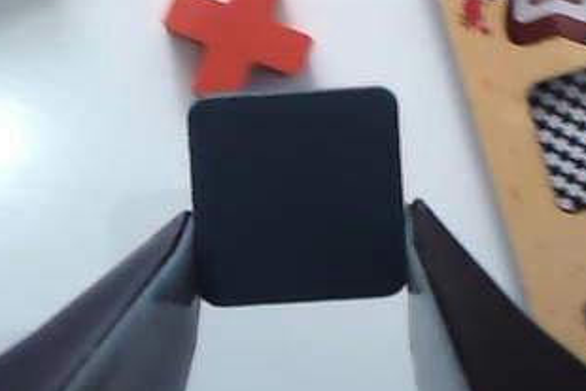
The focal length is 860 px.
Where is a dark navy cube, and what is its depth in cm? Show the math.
Position in the image: (297, 195)
Endpoints: (290, 93), (303, 302)
Apparent size = √((303 - 290)² + (302 - 93)²) = 209 px
Real size ≈ 2.8 cm
Depth = focal length · real size / apparent size = 860 · 2.8 / 209 = 11.5 cm
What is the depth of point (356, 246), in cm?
11.3
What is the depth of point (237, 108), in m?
0.114
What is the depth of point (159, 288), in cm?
9.5
